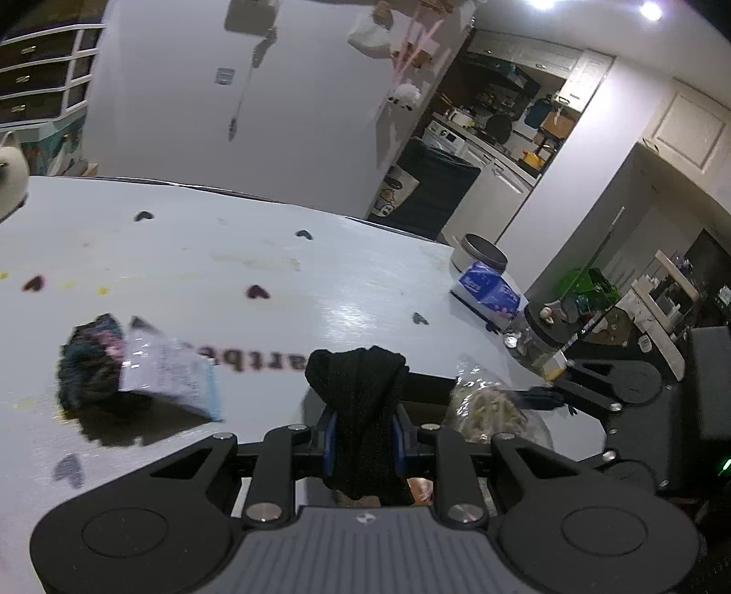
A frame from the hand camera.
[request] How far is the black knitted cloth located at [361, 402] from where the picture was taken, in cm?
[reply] The black knitted cloth located at [361, 402] sits about 13.6 centimeters away.
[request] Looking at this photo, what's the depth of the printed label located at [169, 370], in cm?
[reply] The camera is 24.3 centimeters from the printed label located at [169, 370].
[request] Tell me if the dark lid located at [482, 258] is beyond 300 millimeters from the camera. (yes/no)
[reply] yes
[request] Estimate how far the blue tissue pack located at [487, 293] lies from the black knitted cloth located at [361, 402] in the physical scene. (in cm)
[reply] About 47.8 centimeters apart.
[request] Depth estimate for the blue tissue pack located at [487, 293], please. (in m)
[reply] Maybe 0.554 meters.
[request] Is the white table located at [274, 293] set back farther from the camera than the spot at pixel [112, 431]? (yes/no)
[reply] yes
